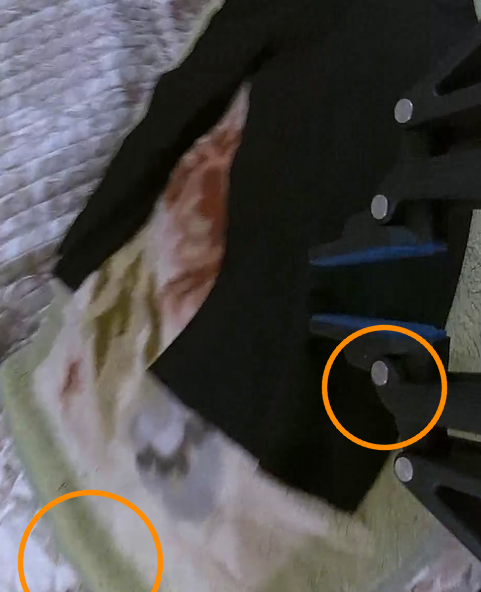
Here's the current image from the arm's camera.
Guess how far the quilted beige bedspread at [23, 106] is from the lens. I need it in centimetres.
Looking through the camera, the quilted beige bedspread at [23, 106] is about 34.5 cm away.
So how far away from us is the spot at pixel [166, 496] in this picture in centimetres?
From the look of it, the spot at pixel [166, 496] is 17.5 cm from the camera.
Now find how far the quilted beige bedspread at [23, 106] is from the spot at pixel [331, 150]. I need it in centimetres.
The distance from the spot at pixel [331, 150] to the quilted beige bedspread at [23, 106] is 47.4 cm.
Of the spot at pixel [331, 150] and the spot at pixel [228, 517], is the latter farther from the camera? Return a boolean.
false
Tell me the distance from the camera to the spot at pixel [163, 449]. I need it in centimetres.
The range from the camera to the spot at pixel [163, 449] is 18.3 cm.
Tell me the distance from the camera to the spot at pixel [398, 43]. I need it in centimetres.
The depth of the spot at pixel [398, 43] is 16.7 cm.
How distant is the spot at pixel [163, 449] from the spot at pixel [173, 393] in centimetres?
The estimated distance from the spot at pixel [163, 449] to the spot at pixel [173, 393] is 3.9 cm.
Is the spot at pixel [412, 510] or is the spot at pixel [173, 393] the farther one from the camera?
Measured from the camera, the farther of the spot at pixel [412, 510] and the spot at pixel [173, 393] is the spot at pixel [173, 393].
